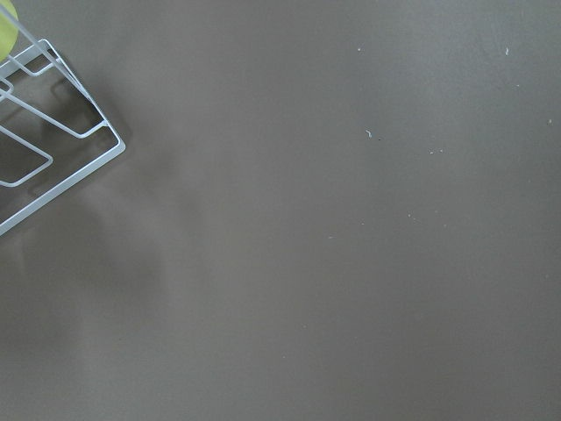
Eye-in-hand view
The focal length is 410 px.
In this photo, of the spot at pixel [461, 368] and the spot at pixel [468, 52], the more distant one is the spot at pixel [468, 52].
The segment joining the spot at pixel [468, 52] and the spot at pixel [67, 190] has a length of 16.0 in.
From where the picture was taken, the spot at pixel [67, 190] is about 14.7 in away.
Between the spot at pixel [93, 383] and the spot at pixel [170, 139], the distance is 8.8 in.
